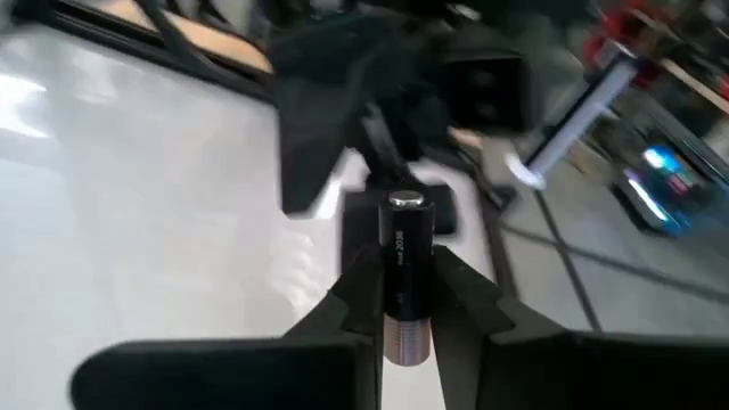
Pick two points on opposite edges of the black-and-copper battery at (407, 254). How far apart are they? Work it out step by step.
Actual size ≈ 4.6 cm
Endpoints: (407, 190), (407, 365)
Size in pixels = 365 - 190 = 175 px
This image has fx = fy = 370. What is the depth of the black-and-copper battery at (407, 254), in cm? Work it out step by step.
Distance from the camera = focal length * actual size / size in pixels = 370 * 4.6 / 175 = 9.7 cm
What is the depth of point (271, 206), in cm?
45.9
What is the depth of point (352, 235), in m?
0.184
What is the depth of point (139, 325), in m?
0.311
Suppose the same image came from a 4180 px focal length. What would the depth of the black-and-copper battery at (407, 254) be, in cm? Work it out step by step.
Distance from the camera = focal length * actual size / size in pixels = 4180 * 4.6 / 175 = 109.9 cm
